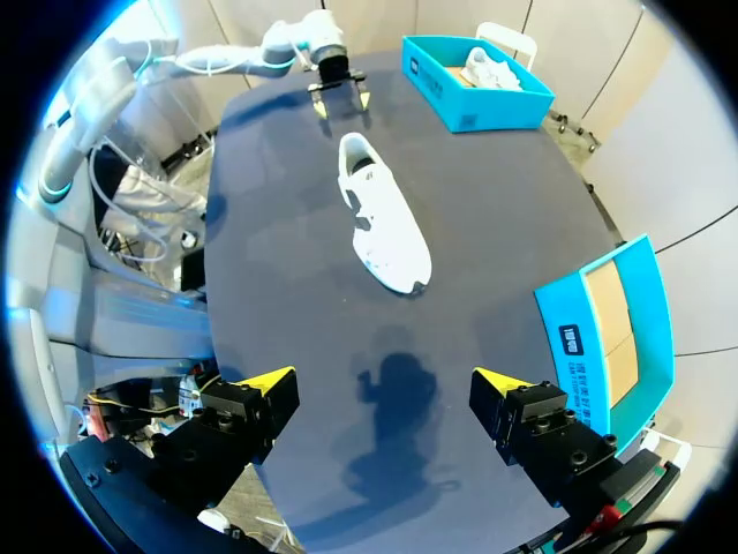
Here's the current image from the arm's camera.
Hey, how wide's the white shoe near (390, 247)? Give it in metres. Number only.
Answer:
0.091
